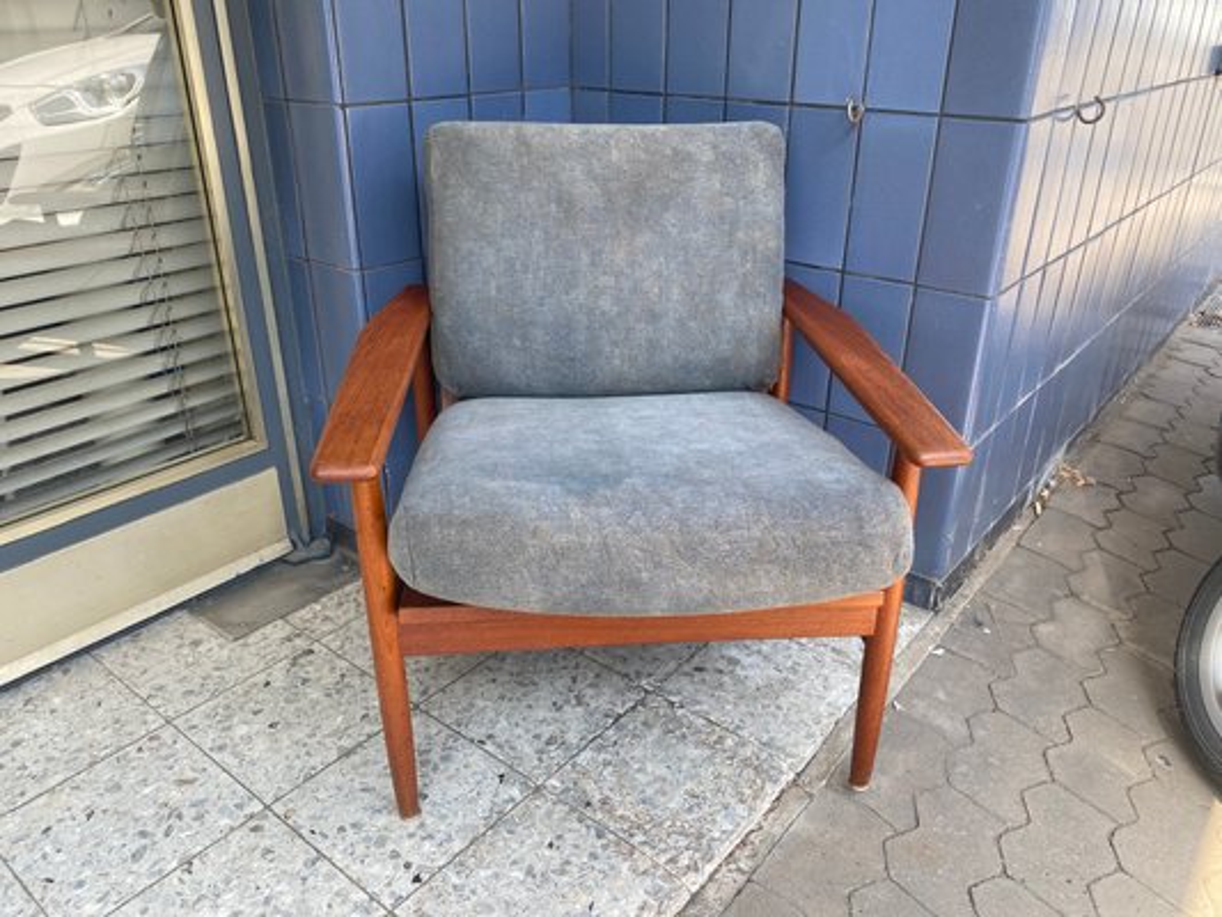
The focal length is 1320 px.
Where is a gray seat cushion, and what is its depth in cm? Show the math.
Pixel: (643, 507)
Opposite edges: (400, 503), (904, 512)
Apparent span = √((904 - 400)² + (512 - 503)²) = 504 px
Physical span ≈ 56.1 cm
Distance from the camera = focal length · physical span / apparent span = 1320 · 56.1 / 504 = 146.9 cm
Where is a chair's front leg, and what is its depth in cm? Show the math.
Pixel: (386, 643)
Opposite edges: (365, 482), (409, 817)
Apparent span = √((409 - 365)² + (817 - 482)²) = 338 px
Physical span ≈ 38.4 cm
Distance from the camera = focal length · physical span / apparent span = 1320 · 38.4 / 338 = 150.0 cm
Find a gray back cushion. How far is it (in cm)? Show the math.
Pixel: (606, 257)
Opposite edges: (432, 257), (780, 257)
Apparent span = 780 - 432 = 348 px
Physical span ≈ 47.9 cm
Distance from the camera = focal length · physical span / apparent span = 1320 · 47.9 / 348 = 181.7 cm
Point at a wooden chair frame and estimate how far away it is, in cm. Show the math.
Pixel: (510, 631)
Opposite edges: (358, 535), (968, 457)
Apparent span = √((968 - 358)² + (535 - 457)²) = 615 px
Physical span ≈ 71.6 cm
Distance from the camera = focal length · physical span / apparent span = 1320 · 71.6 / 615 = 153.7 cm
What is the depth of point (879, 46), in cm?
178.1
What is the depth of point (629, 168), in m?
1.81
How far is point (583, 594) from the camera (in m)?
1.45
